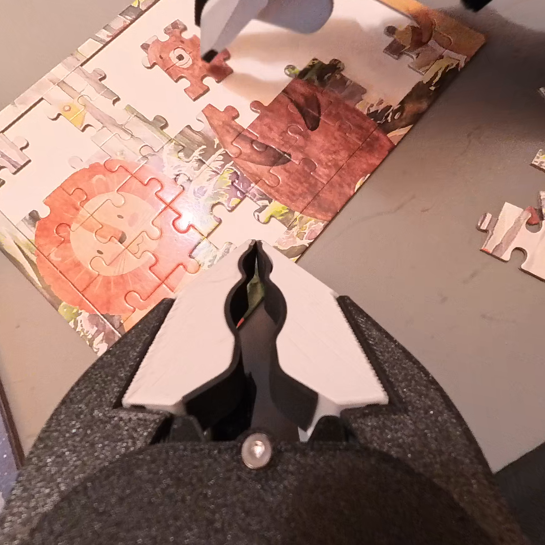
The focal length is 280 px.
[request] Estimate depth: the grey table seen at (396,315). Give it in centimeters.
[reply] The camera is 14.6 centimeters from the grey table seen at (396,315).
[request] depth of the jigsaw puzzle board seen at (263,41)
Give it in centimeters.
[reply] 18.9 centimeters.
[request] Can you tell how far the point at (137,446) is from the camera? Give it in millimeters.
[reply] It's roughly 55 millimeters from the lens.
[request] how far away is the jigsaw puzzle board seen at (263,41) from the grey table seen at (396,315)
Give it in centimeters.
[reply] About 19.8 centimeters.
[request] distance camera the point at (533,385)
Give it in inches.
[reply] The camera is 5.4 inches from the point at (533,385).
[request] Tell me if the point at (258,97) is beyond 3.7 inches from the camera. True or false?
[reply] true
